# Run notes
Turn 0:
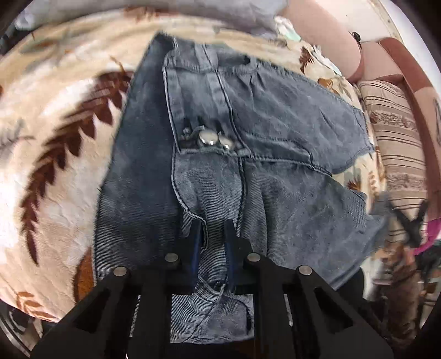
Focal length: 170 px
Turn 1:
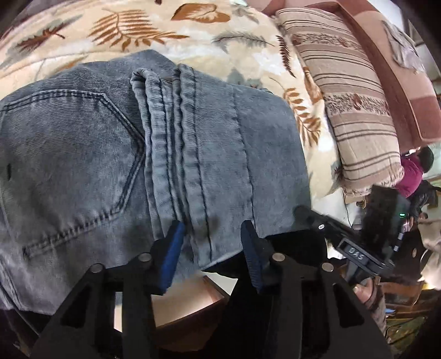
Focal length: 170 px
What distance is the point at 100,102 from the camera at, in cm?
10.5 cm.

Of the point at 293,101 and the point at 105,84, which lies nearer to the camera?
The point at 105,84.

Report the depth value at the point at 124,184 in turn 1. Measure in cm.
11.8 cm.

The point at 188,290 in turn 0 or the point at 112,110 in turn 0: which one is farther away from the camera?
The point at 112,110 in turn 0.

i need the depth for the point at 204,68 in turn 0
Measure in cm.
17.1 cm.

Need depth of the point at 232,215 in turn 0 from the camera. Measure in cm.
13.8 cm.

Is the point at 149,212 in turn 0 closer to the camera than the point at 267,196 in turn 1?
Yes.

